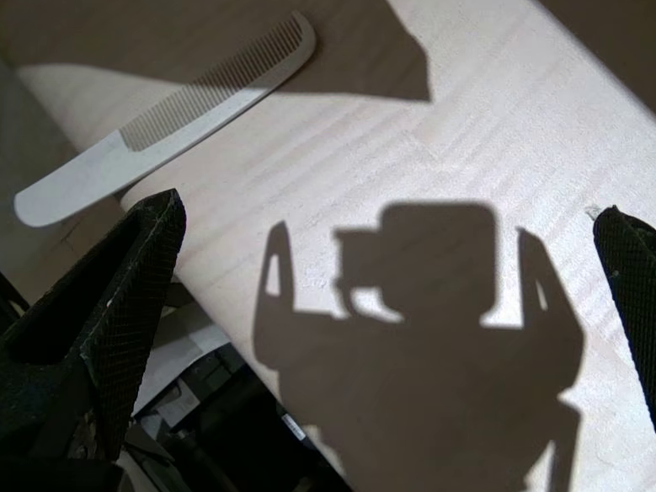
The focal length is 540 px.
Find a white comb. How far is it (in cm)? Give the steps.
Position in the image: (192, 114)
Endpoints: (24, 222), (313, 32)
Apparent span = sqrt((313 - 24)^2 + (222 - 32)^2) = 346 px
Real span ≈ 15.8 cm
Distance = focal length * real span / apparent span = 540 * 15.8 / 346 = 24.7 cm
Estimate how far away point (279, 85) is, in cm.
23.9
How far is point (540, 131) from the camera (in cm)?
22.0
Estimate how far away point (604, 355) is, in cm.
21.0
